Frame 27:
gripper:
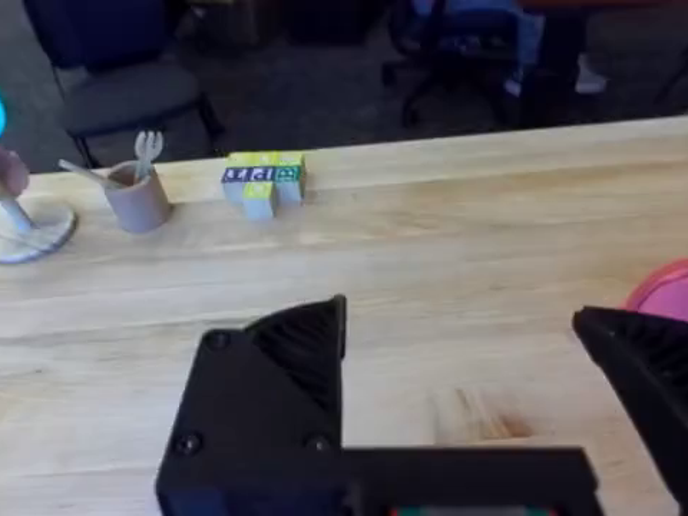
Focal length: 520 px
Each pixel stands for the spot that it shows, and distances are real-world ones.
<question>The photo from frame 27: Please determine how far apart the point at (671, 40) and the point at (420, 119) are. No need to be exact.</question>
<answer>1.2 m</answer>
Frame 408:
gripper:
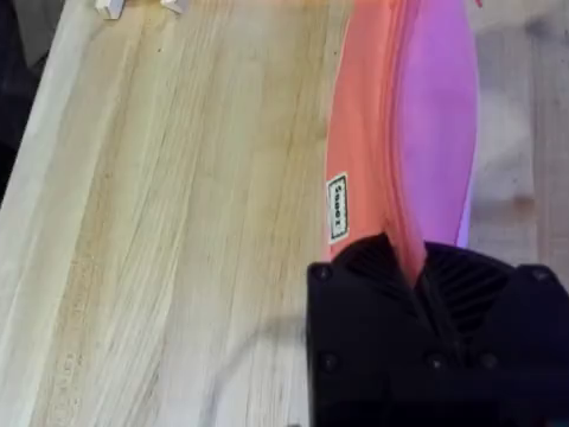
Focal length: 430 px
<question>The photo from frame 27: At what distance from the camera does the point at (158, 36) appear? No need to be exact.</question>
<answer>2.0 m</answer>
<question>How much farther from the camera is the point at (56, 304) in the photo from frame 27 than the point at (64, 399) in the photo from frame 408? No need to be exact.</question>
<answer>0.2 m</answer>
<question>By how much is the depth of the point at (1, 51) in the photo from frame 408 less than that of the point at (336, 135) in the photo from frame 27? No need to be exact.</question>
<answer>0.5 m</answer>
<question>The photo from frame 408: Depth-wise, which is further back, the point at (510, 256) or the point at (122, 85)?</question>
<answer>the point at (122, 85)</answer>
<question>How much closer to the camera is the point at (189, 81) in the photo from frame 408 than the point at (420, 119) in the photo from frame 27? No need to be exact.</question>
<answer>1.9 m</answer>
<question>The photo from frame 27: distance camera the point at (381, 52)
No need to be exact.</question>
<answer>2.8 m</answer>
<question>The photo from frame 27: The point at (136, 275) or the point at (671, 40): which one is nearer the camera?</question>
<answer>the point at (136, 275)</answer>
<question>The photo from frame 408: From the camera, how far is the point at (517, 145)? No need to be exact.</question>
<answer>0.3 m</answer>
